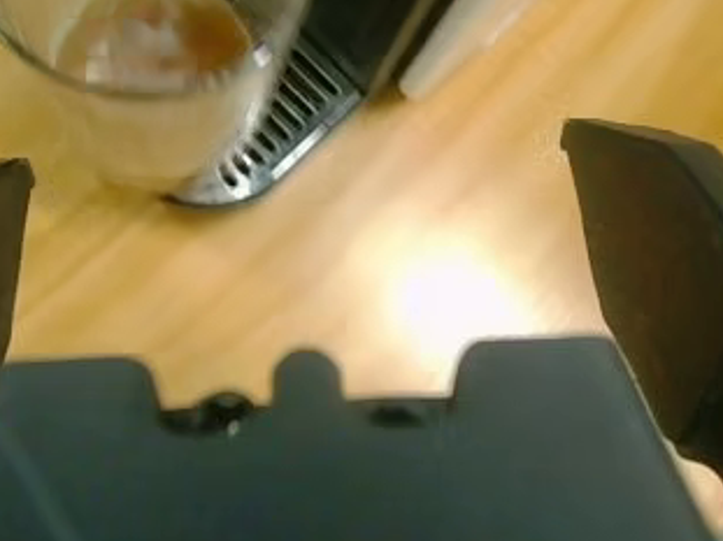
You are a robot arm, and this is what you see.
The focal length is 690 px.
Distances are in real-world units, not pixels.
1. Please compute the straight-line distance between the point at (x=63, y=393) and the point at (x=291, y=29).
109 mm
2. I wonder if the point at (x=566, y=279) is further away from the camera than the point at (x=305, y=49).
yes
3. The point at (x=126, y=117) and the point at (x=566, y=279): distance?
181 mm
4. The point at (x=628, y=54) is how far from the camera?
290 mm
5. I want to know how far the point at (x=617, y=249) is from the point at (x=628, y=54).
212 mm
